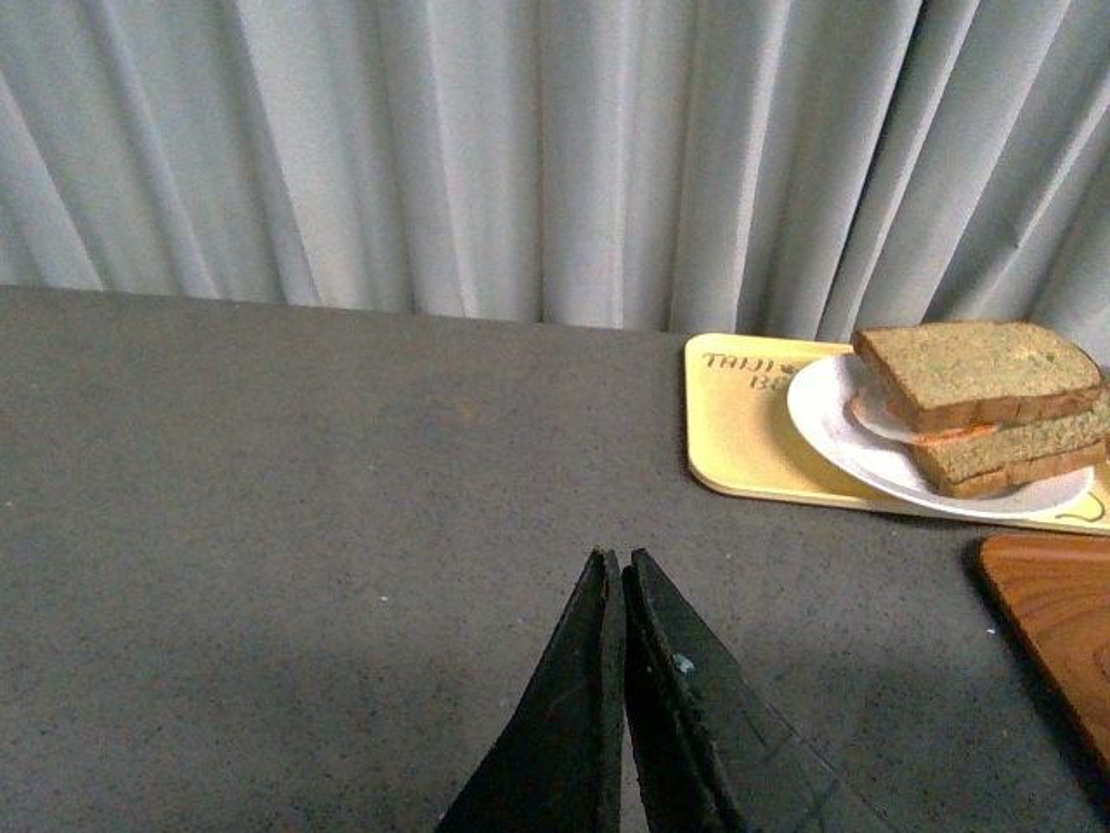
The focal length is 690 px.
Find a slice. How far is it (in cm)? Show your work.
Location: (949, 373)
Edges: (879, 382), (1095, 362)
Apparent span = sqrt((1095 - 879)^2 + (382 - 362)^2) = 217 px
True span ≈ 14.5 cm
Depth = focal length * true span / apparent span = 690 * 14.5 / 217 = 46.1 cm
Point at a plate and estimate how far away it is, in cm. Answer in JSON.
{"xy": [819, 394], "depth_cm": 54.0}
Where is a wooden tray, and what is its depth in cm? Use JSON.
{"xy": [1050, 580], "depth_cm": 41.0}
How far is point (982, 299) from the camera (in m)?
0.620
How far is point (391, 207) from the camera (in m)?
0.660
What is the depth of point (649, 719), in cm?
7.9
